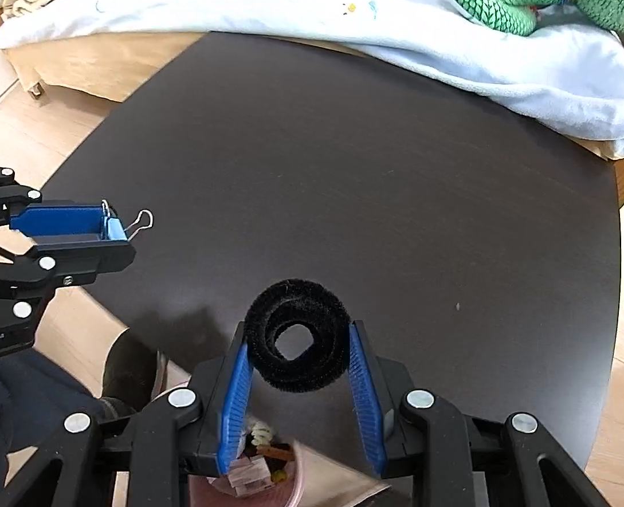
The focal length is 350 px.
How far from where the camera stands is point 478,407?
0.20 metres

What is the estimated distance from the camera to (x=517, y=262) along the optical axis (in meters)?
0.25

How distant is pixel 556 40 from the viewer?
307 mm

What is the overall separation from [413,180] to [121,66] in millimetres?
715

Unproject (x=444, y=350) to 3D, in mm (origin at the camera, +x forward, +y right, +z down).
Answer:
(222, 90, 66)

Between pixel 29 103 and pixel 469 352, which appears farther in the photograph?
pixel 29 103

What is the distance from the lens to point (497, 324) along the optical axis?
0.746 feet

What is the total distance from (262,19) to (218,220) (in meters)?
0.33

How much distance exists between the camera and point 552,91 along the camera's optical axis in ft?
0.96

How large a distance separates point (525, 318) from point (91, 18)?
2.920ft

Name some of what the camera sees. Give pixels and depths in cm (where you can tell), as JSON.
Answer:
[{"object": "black fuzzy ring", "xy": [297, 334]}, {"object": "binder clip", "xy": [119, 227], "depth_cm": 16.0}]

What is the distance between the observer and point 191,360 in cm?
22.6

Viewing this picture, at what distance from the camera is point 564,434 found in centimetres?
18.2

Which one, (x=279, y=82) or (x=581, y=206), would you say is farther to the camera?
(x=279, y=82)

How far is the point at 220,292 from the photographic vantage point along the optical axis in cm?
25.0

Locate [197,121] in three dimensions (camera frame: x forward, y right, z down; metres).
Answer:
(0.340, -0.120, -0.139)

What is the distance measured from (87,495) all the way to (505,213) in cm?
31.9

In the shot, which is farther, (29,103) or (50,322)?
(29,103)
